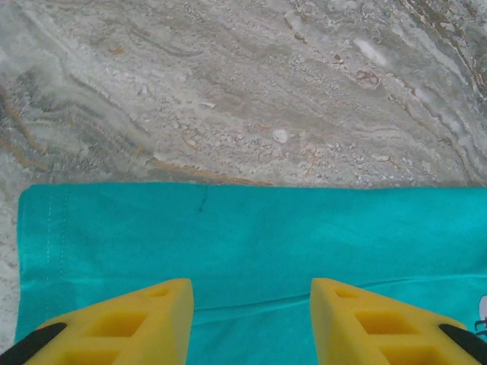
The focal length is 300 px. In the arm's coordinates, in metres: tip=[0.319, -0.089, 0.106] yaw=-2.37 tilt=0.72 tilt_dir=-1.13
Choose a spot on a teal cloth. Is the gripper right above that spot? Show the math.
Teal cloth: at (251, 246)
Spot straight below the gripper: (210, 275)
Offset right in the picture ≈ 0.024 m
Offset up in the picture ≈ 0.016 m
Picture right, in the arm's axes = (cos(yaw), sin(yaw)) = (cos(-2.37), sin(-2.37)) = (-0.717, -0.697)
Picture up, in the arm's axes = (-sin(yaw), cos(yaw)) = (0.697, -0.717)
Move = offset right * picture right + offset up * picture up = 0.024 * (-0.717, -0.697) + 0.016 * (0.697, -0.717) = (-0.006, -0.028) m
Target = tip + move = (0.319, -0.089) + (-0.006, -0.028) = (0.313, -0.117) m
Length of the move = sqrt((-0.006)^2 + (-0.028)^2) = 0.029 m
Lined up (within 0.02 m)? 0.029 >= 0.02, so no
